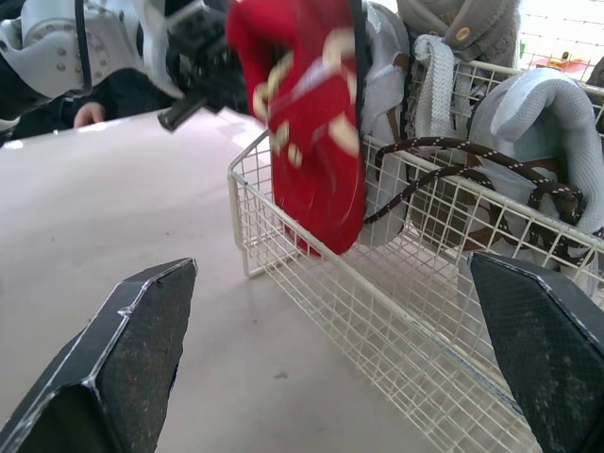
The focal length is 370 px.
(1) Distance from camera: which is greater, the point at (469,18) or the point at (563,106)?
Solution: point at (469,18)
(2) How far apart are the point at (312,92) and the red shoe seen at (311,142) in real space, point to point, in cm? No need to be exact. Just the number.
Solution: 3
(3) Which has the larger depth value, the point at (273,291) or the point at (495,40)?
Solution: point at (273,291)
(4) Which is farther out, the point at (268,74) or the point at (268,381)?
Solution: point at (268,381)
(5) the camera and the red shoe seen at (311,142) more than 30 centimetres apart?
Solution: nope
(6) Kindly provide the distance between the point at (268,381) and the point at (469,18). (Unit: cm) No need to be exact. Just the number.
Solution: 26
